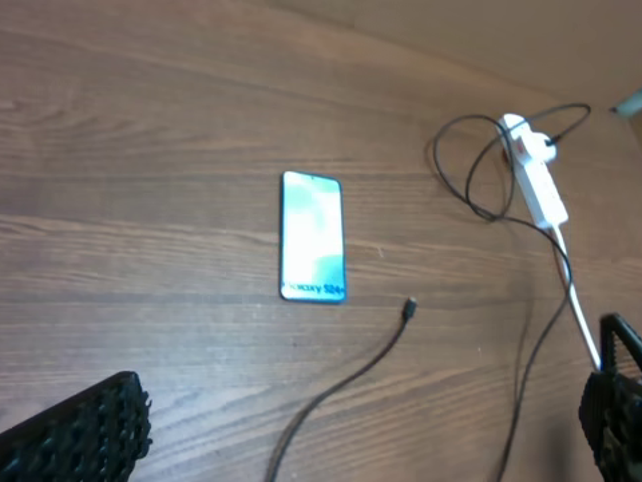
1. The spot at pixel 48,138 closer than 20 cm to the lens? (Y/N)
N
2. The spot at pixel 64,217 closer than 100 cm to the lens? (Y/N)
Y
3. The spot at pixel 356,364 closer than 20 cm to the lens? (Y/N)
N
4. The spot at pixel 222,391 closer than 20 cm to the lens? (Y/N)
N
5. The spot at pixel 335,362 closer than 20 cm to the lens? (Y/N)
N
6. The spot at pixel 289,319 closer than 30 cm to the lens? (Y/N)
N
